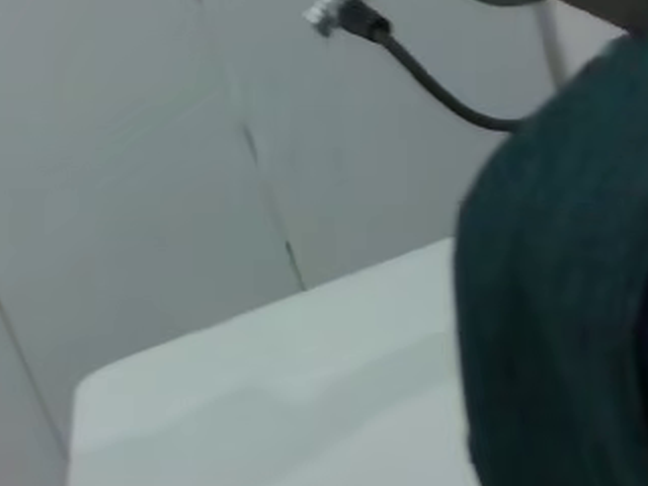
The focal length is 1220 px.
How far away does the point at column 90, row 298 sit from the point where this was shot? Roughly is fine.
1.6 meters
Is the point at column 225, row 294 more distant from the camera than 0.8 meters? Return a boolean.
true
Depth reading at the point at column 140, row 19? Roughly is fine.
1.5 meters
depth of the point at column 454, row 158
Roughly is fine.
1.5 meters
I want to know how far the point at column 126, row 67 is from the camera. Roughly is fine.
1.5 meters
